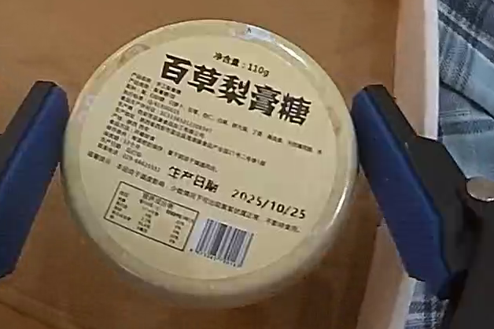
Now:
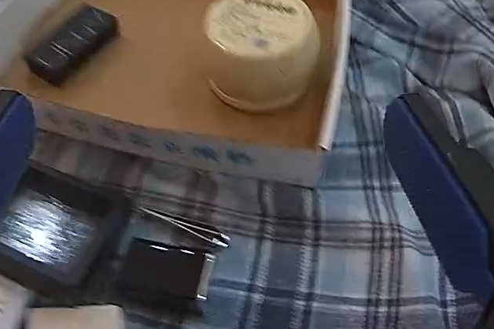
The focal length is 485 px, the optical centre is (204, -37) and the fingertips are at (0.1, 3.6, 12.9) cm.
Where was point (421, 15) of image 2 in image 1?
out of view
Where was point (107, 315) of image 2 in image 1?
out of view
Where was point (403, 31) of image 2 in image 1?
out of view
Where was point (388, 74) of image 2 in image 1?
[490, 156]
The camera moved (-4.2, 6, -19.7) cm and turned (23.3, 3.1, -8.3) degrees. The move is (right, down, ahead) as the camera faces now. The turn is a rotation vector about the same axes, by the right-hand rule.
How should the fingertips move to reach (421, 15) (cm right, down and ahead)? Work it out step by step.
Match in image 1: out of view, so can't triangulate
Depth: about 33.4 cm
Right of the camera: about 16.1 cm
Down from the camera: about 3.8 cm
Offset = (right, down, depth) - fingertips = (16.1, 3.8, 33.4) - (0.1, 3.6, 12.9) = (16.0, 0.2, 20.5) cm
Between the fingers? no
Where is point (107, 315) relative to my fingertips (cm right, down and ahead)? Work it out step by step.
Match in image 1: out of view, so can't triangulate
Depth: about 17.4 cm
Right of the camera: about -4.4 cm
Down from the camera: about 15.9 cm
Offset = (right, down, depth) - fingertips = (-4.4, 15.9, 17.4) - (0.1, 3.6, 12.9) = (-4.5, 12.3, 4.5) cm
Between the fingers? no
